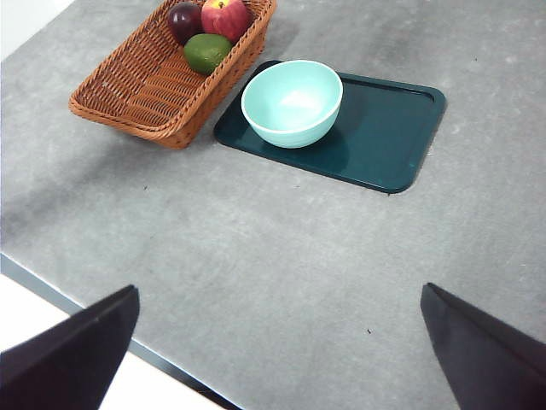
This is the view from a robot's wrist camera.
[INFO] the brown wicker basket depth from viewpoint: 591 mm
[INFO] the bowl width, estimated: 119 mm
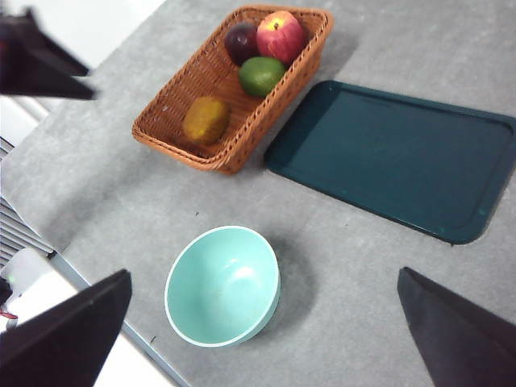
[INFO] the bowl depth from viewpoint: 409 mm
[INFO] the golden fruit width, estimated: 60 mm
